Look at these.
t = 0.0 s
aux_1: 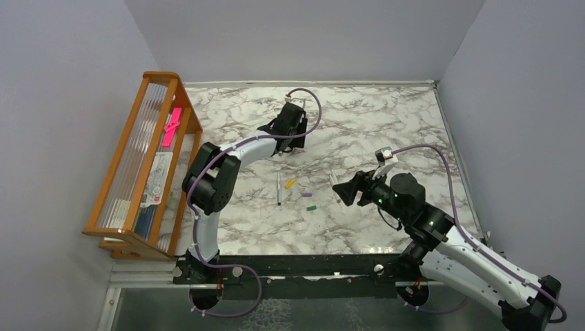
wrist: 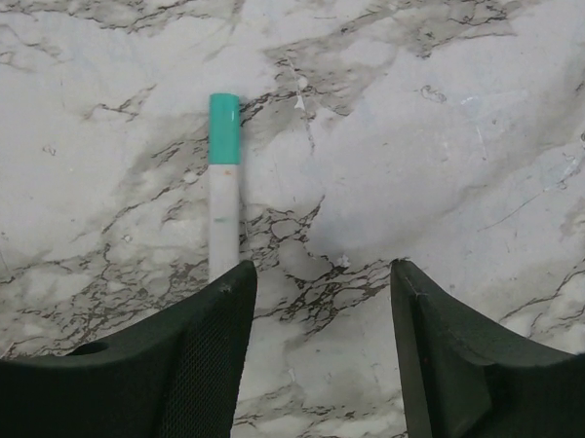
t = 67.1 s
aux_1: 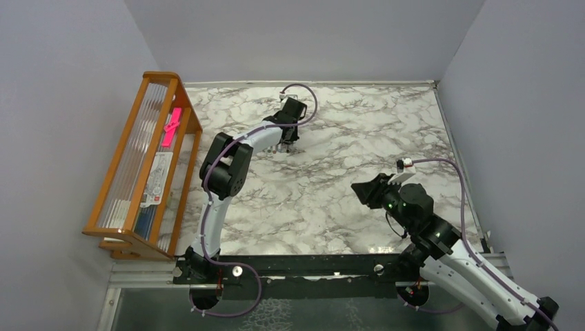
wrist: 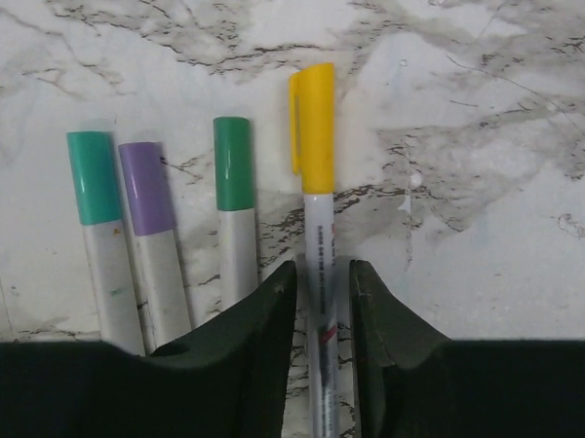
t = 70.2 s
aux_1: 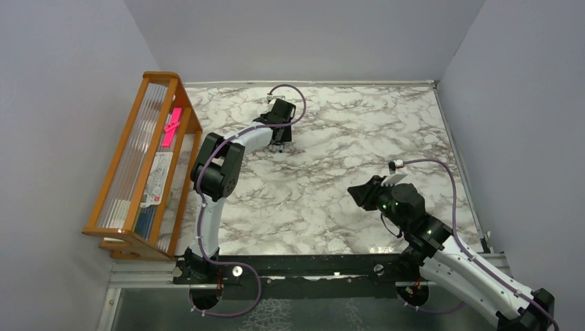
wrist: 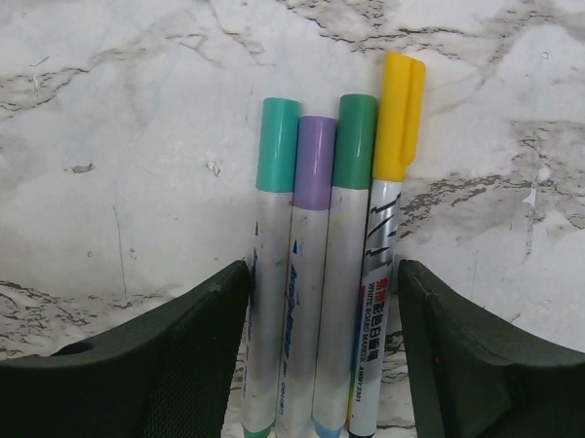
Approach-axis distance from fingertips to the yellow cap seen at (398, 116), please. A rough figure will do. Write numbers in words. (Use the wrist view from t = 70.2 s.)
three centimetres
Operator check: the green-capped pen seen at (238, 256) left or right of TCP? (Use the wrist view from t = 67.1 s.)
left
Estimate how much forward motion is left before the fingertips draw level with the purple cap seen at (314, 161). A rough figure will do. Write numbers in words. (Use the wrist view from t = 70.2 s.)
two centimetres
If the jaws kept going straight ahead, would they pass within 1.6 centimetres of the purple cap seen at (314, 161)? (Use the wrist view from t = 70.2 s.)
no
